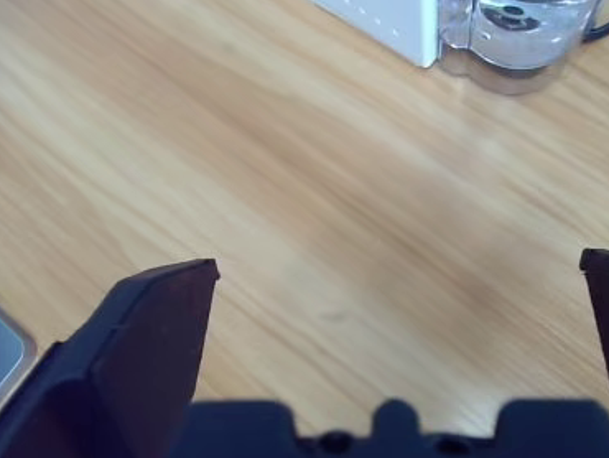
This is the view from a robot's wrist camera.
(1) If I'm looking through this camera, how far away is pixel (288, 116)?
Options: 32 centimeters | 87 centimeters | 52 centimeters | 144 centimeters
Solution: 32 centimeters
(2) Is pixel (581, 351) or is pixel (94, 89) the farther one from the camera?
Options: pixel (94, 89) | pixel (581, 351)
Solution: pixel (94, 89)
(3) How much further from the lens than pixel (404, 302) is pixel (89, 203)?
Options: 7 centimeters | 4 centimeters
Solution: 7 centimeters
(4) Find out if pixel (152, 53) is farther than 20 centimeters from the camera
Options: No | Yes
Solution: Yes
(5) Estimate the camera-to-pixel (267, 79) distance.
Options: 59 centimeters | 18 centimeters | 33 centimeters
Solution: 33 centimeters
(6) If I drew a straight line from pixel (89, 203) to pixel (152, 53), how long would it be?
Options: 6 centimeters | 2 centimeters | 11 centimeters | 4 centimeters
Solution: 11 centimeters
